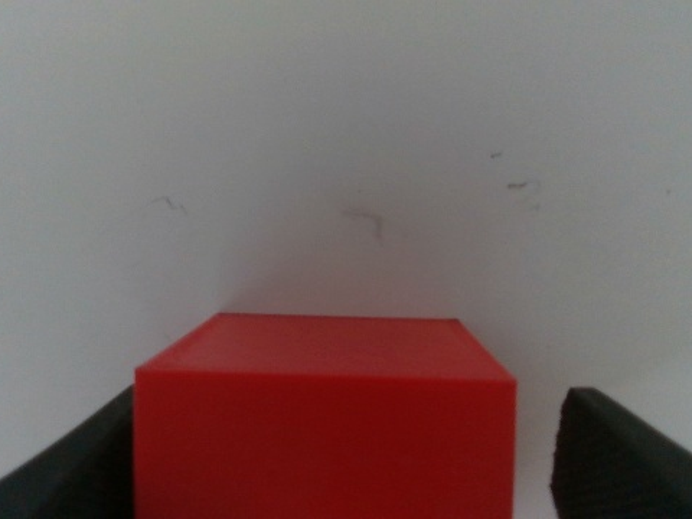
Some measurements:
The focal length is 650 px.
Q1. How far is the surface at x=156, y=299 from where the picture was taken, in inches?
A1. 5.6 in or so.

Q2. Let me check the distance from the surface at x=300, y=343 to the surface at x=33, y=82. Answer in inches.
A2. I'd say 3.2 in.

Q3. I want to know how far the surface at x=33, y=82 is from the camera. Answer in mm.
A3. Around 137 mm.

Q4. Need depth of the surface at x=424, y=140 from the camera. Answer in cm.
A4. The surface at x=424, y=140 sits about 14.1 cm away.

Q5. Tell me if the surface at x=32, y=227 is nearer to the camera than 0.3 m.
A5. Yes

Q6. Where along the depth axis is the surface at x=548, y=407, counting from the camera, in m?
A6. It's 0.146 m away.

